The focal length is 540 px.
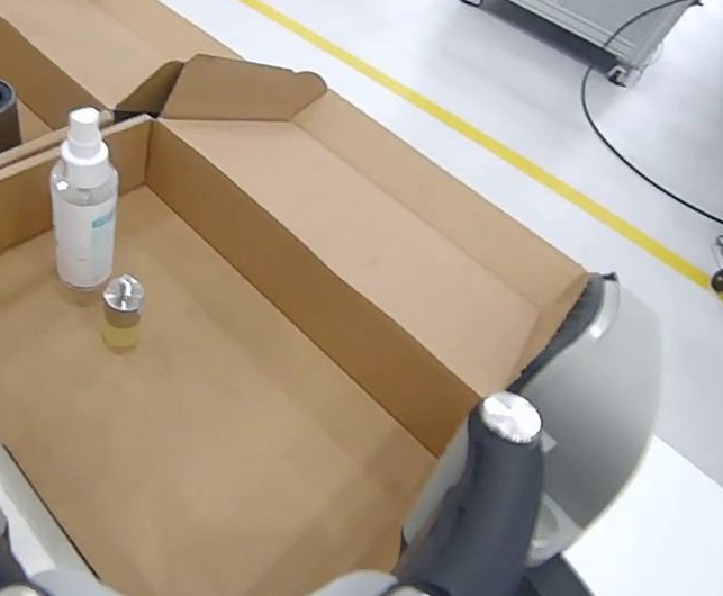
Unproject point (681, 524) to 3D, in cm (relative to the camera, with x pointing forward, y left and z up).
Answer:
(43.5, -22.6, -16.2)

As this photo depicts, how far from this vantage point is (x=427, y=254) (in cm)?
47.5

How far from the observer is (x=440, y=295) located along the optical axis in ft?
1.387

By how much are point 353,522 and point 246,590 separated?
0.076 meters

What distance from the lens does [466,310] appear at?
1.405ft

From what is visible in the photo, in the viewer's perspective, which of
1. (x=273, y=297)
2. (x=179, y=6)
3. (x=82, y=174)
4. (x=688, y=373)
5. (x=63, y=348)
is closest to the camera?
(x=82, y=174)

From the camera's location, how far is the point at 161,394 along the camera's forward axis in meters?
0.333

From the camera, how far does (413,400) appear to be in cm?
37.5

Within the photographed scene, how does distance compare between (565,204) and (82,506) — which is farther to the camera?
(565,204)

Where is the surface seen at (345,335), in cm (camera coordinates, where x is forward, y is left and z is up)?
(38.2, 1.3, -2.6)

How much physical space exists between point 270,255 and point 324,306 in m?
0.054

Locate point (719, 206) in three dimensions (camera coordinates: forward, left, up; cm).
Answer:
(222.4, -131.6, 34.4)

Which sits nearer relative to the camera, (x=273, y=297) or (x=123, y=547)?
(x=123, y=547)

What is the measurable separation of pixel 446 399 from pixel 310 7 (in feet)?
7.292

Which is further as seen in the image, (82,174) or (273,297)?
(273,297)

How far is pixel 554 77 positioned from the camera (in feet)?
8.266

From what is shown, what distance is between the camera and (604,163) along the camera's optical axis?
2134 millimetres

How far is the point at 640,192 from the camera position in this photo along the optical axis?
2.081 metres

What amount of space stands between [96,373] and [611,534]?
36.5 cm

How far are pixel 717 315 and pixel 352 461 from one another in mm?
1755

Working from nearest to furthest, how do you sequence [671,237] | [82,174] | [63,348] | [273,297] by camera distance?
[82,174] < [63,348] < [273,297] < [671,237]

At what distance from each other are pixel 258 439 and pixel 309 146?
30.0 cm

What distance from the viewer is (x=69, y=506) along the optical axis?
275 millimetres
